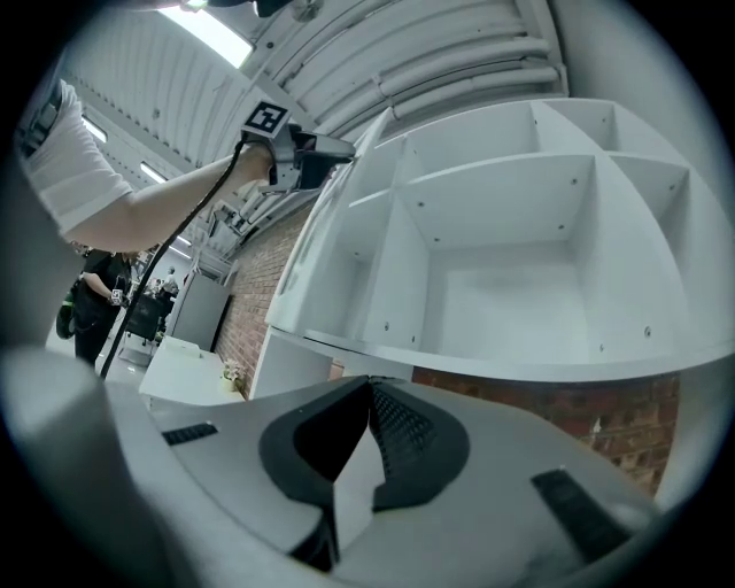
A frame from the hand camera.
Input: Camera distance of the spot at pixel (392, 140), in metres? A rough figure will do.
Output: The depth is 0.47 metres.
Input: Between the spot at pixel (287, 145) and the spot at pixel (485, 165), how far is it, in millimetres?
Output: I get 324 millimetres.
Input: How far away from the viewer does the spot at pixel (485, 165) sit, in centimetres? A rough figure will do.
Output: The spot at pixel (485, 165) sits about 23 centimetres away.
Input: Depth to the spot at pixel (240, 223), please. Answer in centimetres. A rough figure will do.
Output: That's 223 centimetres.
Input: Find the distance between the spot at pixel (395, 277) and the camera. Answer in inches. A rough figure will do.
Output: That's 12 inches.
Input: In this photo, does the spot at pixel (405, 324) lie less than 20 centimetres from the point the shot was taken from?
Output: No
